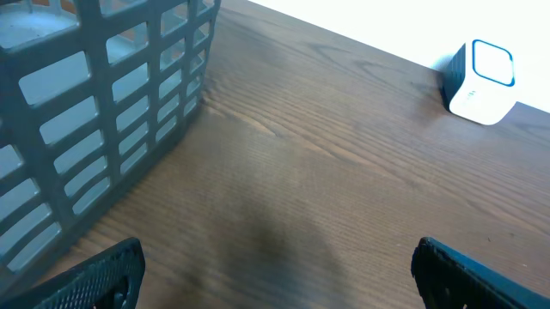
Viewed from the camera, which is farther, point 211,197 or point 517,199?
point 517,199

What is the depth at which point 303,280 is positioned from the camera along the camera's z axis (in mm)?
223

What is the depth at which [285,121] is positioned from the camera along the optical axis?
343 millimetres

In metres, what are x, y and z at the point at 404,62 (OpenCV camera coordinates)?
(0.250, -0.184, 0.548)

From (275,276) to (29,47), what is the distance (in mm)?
200

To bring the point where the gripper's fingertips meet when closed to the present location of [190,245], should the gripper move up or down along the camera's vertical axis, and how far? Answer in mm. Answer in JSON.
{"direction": "down", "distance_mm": 37}

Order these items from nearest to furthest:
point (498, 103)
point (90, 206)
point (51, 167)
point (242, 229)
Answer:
point (51, 167) → point (90, 206) → point (242, 229) → point (498, 103)

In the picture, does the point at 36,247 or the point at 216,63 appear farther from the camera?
the point at 216,63

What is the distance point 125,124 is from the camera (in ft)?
0.570

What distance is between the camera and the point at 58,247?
17.6 centimetres

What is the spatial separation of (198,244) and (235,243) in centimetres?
2.9

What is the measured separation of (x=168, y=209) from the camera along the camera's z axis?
233 mm

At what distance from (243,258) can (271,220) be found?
4.4 cm

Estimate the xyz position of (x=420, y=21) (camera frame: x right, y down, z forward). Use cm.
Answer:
(26.6, -25.0, 51.5)

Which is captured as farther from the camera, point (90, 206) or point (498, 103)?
point (498, 103)

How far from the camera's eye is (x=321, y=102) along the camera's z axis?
1.273 ft

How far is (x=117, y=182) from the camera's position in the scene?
198 millimetres

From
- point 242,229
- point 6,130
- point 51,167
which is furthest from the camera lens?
point 242,229

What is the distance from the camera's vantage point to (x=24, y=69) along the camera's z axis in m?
0.090

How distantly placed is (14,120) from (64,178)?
50 millimetres

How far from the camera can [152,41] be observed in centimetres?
14.4

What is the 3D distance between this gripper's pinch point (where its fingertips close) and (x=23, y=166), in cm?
10.6

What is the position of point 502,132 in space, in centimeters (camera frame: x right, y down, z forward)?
(37.7, -3.8, 46.3)

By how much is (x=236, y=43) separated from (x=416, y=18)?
341 millimetres

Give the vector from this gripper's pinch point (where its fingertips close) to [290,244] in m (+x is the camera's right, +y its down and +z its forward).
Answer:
(0.012, 0.043, 0.145)

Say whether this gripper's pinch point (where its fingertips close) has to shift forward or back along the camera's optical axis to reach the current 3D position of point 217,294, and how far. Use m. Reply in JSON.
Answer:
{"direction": "forward", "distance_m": 0.105}

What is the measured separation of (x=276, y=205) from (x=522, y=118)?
0.542m
